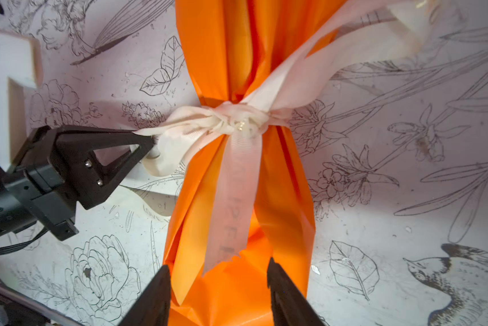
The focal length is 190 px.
Prompt: What left-right shift would put the TCP in line with the ribbon at (243, 177)? Answer in millimeters. No need to be exact. Spell it out.
Response: right sixteen millimetres

Prompt: my fingertips and the bouquet at (217, 44): how far apart? Answer in millimeters. No need to be exact. Spell it out.
Response: one hundred twenty-two millimetres

Prompt: How far ahead, along the approach direction, is the ribbon at (243, 177) from the gripper fingers? Answer in millimeters. No need to be exact. Spell it out.
Response: forty millimetres

Prompt: From the hand camera, give the ribbon at (243, 177)'s vertical offset from the gripper centerline. Answer in millimeters. No need to be exact. Spell it out.
Response: up twenty-nine millimetres

